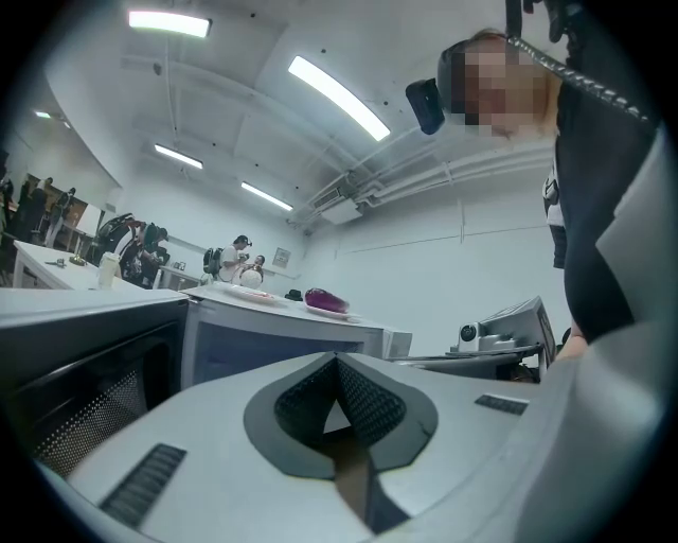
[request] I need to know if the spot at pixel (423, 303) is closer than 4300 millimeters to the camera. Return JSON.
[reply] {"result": true}
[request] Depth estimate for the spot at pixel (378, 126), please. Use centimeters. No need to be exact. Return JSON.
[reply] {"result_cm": 130}
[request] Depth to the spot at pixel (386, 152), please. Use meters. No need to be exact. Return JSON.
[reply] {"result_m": 2.18}
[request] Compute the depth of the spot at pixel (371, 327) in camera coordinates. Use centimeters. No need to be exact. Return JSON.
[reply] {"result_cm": 31}
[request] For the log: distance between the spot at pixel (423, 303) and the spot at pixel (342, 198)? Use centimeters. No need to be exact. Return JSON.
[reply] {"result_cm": 226}
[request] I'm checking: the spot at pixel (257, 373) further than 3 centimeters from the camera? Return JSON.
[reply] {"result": true}
